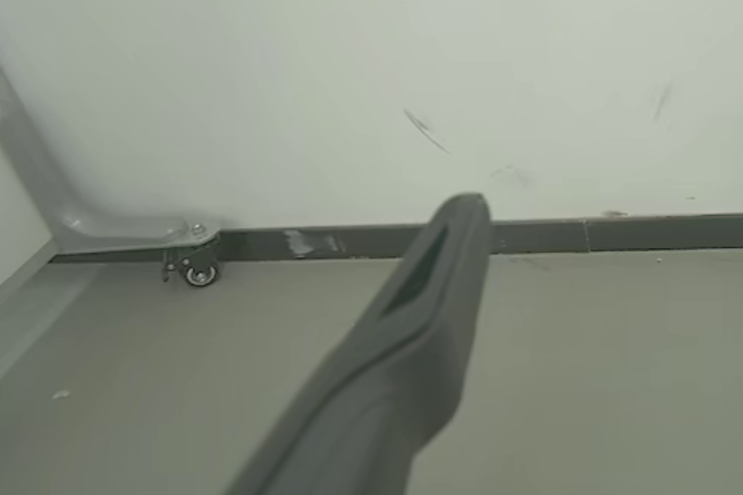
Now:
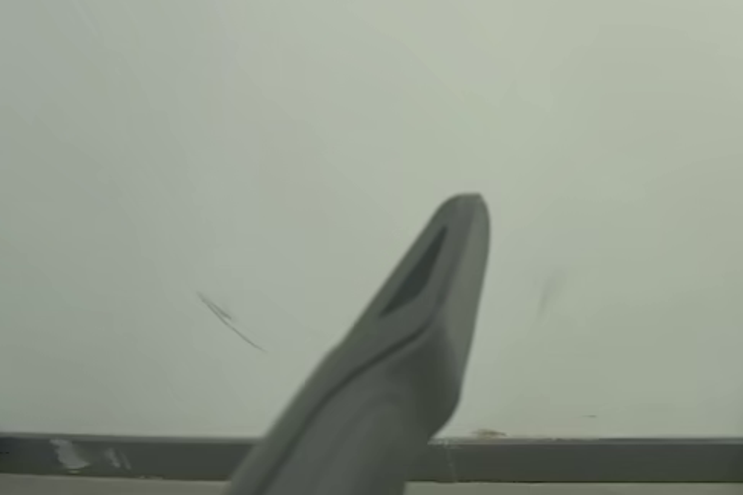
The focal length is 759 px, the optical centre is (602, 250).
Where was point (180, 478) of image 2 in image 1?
[380, 258]
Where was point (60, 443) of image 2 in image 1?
[291, 234]
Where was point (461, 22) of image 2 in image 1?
out of view
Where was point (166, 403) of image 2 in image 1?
[371, 198]
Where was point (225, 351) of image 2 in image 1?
[419, 153]
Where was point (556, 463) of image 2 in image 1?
[668, 235]
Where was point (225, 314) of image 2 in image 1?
[421, 123]
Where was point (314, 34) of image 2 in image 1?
out of view
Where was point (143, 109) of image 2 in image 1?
out of view
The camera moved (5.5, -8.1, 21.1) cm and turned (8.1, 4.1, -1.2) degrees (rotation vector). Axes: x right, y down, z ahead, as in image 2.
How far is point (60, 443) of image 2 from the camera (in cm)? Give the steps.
Match in image 1: (291, 234)
Lens distortion: too large to triangulate
Depth by eye ≈ 72.3 cm
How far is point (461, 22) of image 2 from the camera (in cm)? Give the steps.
Match in image 1: out of view, so can't triangulate
Depth by eye ≈ 49.2 cm
